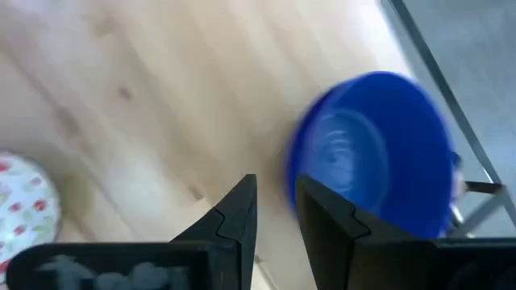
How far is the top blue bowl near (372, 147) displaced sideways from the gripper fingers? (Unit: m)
right 0.081m

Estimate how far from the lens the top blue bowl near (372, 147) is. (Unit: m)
around 0.206m

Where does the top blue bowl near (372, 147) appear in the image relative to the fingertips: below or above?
above

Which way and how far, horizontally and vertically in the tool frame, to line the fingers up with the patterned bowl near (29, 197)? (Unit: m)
left 0.247m / down 0.091m

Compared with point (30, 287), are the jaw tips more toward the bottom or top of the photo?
top

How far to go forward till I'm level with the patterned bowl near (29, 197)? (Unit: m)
around 0.137m

